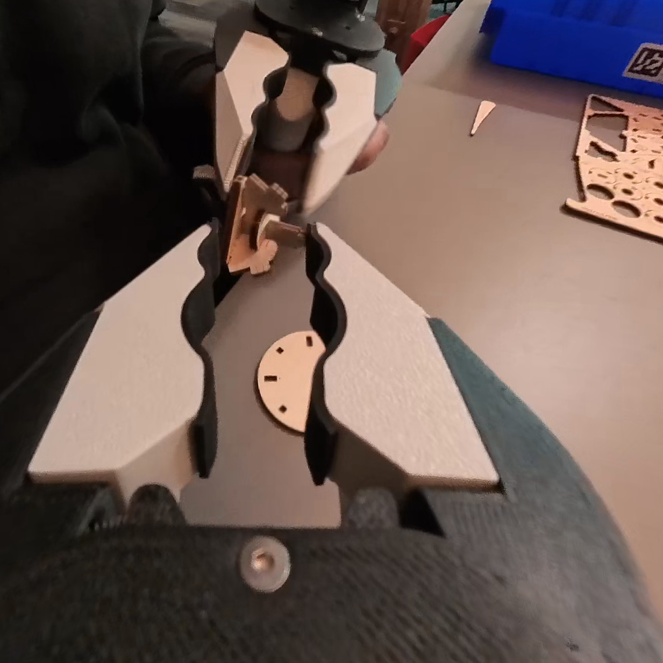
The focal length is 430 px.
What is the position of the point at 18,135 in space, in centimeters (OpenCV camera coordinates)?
(-15.6, -9.7, 18.2)

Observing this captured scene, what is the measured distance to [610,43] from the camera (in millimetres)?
385

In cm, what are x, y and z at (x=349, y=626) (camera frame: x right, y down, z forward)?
(0.1, 3.0, 5.1)

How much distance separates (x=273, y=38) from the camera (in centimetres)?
19.9

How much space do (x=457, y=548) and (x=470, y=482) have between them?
0.013m

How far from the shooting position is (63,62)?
188mm

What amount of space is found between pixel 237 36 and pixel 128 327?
17.0 centimetres

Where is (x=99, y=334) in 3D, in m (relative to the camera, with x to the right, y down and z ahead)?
(-0.047, 0.000, 0.082)

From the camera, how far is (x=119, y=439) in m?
0.067

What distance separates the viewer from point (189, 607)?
50mm

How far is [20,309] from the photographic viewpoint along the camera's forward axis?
18.2 cm

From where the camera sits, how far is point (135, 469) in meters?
0.064

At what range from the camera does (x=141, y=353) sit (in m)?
0.080

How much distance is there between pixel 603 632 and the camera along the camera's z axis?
0.059m
